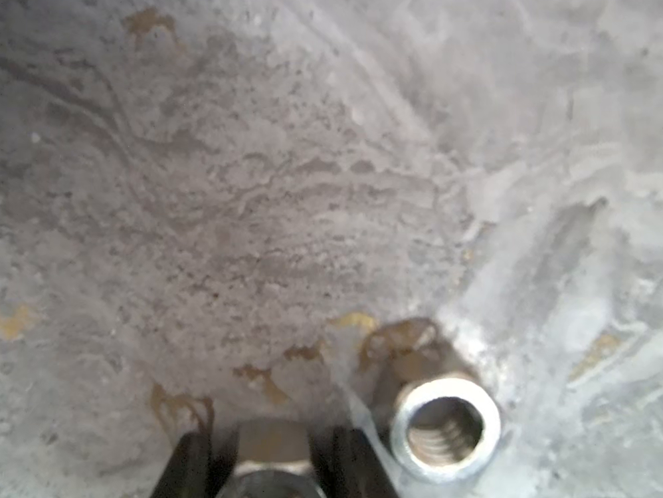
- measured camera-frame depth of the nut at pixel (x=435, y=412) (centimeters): 9.2
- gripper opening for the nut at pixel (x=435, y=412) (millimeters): 28
